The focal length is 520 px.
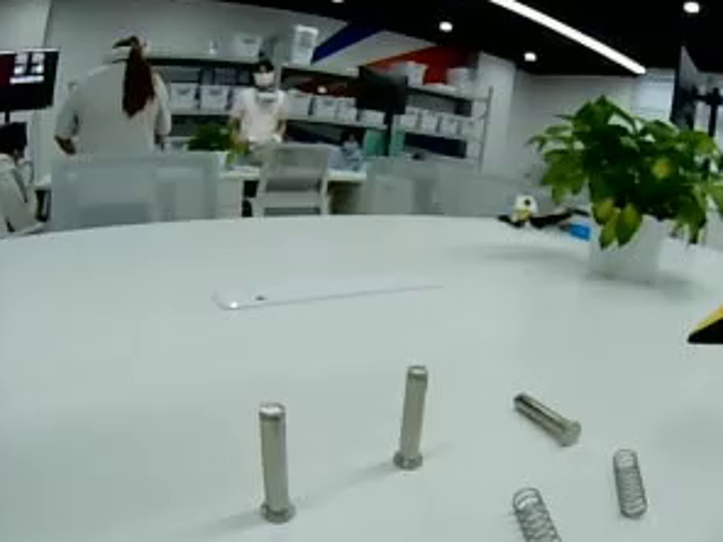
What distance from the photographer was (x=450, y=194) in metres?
2.548

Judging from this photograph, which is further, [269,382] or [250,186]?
[250,186]

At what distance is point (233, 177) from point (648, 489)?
9.963ft

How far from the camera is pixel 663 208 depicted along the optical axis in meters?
0.794

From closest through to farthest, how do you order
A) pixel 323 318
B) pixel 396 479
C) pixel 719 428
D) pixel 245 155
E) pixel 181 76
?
pixel 396 479
pixel 719 428
pixel 323 318
pixel 245 155
pixel 181 76

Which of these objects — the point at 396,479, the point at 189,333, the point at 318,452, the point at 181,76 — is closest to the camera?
the point at 396,479

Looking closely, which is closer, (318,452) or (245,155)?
(318,452)

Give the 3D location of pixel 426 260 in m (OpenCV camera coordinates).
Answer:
(0.107, -0.018, 0.856)

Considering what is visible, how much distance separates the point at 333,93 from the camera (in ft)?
20.067

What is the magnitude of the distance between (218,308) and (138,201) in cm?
81.4

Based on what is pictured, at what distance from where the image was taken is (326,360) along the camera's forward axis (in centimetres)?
42.2

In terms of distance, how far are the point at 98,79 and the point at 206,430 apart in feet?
7.930

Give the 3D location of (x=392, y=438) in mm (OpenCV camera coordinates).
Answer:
(17, 103, 307)

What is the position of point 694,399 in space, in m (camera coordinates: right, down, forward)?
(0.288, 0.108, 0.372)

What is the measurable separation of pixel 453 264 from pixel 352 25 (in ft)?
20.969

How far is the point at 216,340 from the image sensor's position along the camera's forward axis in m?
0.448

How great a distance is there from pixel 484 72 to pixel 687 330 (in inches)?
271.44

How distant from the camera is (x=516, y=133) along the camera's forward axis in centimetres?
694.8

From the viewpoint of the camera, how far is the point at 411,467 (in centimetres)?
27.4

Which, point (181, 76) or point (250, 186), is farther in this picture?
point (181, 76)

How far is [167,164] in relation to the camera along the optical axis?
4.069 feet

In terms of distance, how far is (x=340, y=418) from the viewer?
12.87 inches

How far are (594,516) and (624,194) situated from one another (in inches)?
28.06
